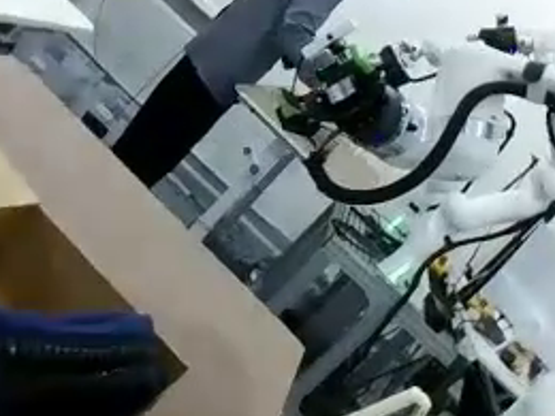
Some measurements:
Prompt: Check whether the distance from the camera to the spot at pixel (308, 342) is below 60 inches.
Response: No.

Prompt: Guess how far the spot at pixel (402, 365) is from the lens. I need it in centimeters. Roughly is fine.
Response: 263

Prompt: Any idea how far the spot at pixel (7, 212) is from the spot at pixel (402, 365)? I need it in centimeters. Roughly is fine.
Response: 223

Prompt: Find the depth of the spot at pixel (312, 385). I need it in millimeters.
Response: 2566

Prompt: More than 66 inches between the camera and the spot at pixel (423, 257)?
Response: Yes.

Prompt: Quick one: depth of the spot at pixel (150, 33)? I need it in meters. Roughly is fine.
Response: 3.76

